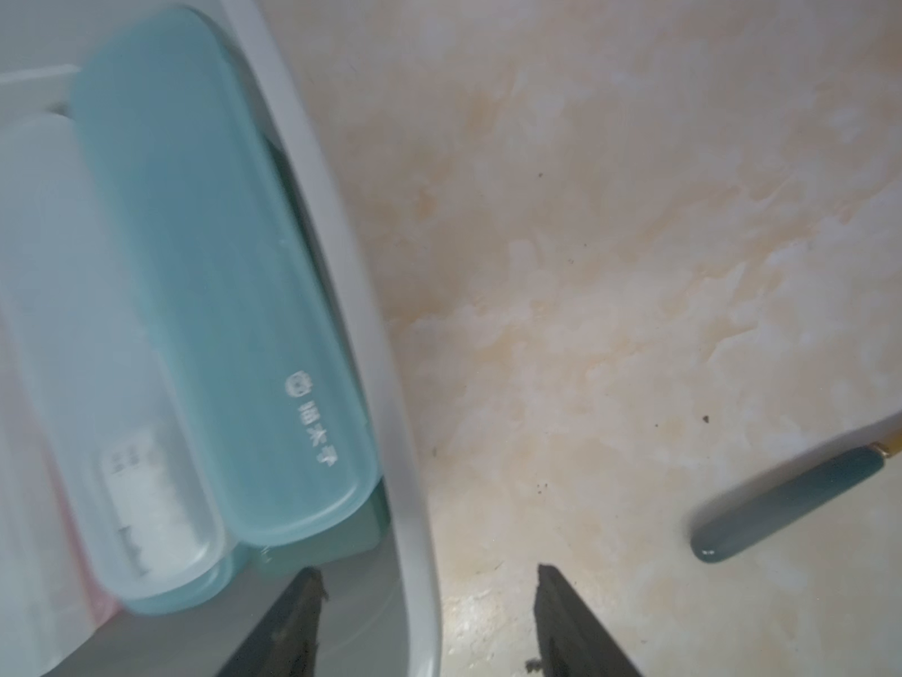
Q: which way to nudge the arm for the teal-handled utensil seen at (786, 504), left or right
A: right
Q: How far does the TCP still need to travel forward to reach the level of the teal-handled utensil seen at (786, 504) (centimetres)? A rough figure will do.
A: 7
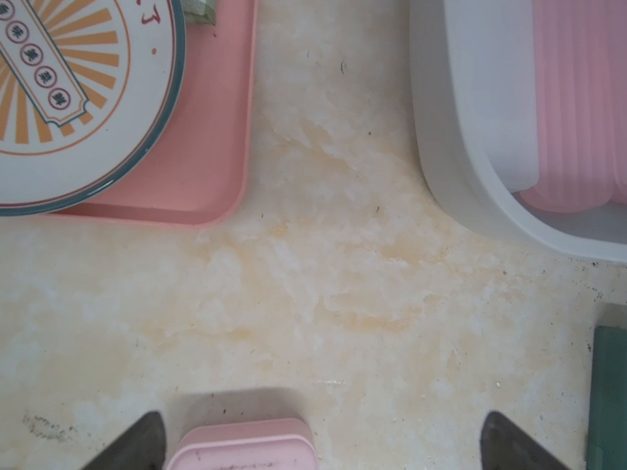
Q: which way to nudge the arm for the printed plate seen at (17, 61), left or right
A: left
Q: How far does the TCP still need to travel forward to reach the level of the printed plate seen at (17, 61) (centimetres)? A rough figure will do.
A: 16
